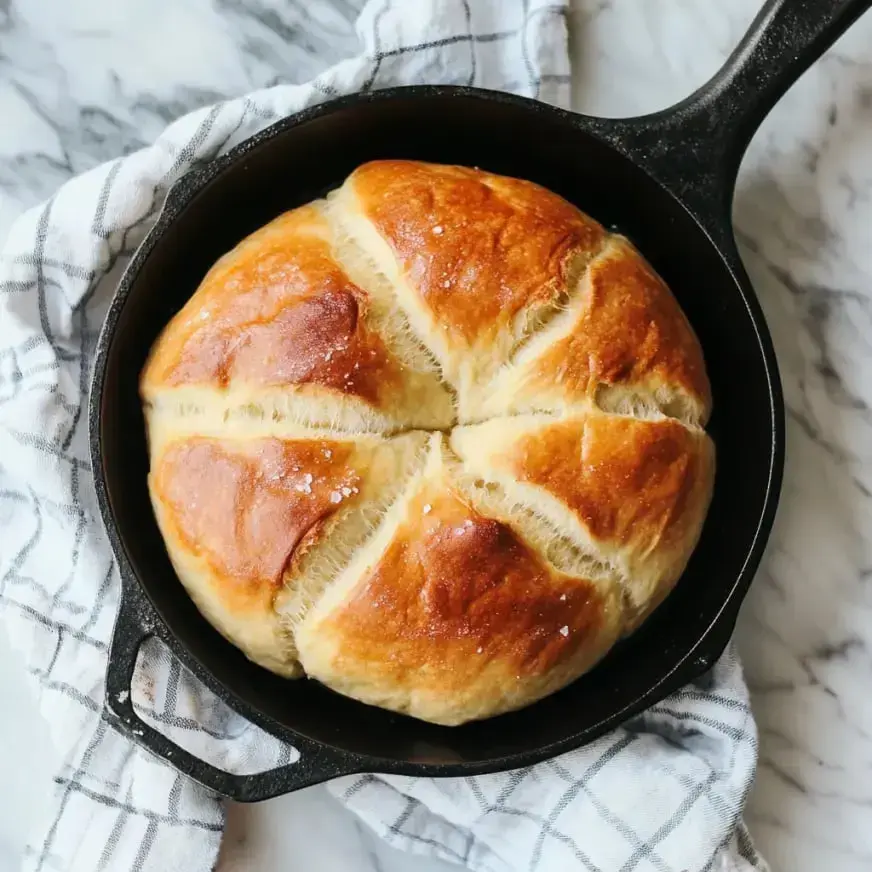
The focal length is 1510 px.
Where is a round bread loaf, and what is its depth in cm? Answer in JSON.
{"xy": [428, 440], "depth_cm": 55.2}
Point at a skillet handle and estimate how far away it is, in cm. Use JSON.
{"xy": [171, 753], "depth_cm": 55.1}
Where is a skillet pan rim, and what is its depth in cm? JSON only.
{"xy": [573, 740], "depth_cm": 55.8}
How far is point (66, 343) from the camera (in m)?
0.611
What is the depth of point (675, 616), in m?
0.606
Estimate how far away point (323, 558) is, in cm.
54.1
